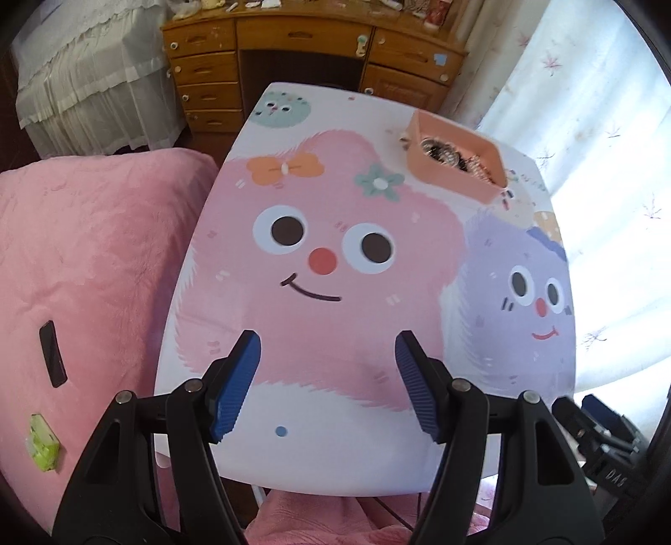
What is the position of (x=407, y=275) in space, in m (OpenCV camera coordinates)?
(0.098, 0.015, 0.313)

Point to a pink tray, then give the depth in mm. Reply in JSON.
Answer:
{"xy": [451, 174], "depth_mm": 344}

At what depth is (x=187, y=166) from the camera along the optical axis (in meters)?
0.525

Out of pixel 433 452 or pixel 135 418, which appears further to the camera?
pixel 433 452

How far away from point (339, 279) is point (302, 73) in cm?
123.2

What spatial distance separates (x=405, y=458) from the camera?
0.230m

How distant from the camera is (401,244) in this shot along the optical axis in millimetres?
328

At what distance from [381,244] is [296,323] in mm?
145

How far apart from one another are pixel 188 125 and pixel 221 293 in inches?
53.64

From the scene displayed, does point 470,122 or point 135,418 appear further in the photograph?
point 470,122

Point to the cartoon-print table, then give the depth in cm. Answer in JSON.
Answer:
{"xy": [336, 440], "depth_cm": 23.4}

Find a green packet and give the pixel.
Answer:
[42, 447]

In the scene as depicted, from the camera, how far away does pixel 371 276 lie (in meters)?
0.308

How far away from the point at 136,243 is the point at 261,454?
468 millimetres

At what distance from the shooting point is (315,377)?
0.259 m

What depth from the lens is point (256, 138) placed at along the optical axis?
0.372 meters

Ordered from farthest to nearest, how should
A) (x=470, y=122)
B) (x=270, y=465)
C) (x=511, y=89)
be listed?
1. (x=470, y=122)
2. (x=511, y=89)
3. (x=270, y=465)

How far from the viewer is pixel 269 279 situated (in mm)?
293

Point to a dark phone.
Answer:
(53, 354)

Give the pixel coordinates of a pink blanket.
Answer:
(84,260)

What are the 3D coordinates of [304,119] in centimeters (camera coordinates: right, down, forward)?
(-4.3, -25.0, 39.9)

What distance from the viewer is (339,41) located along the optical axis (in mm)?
657
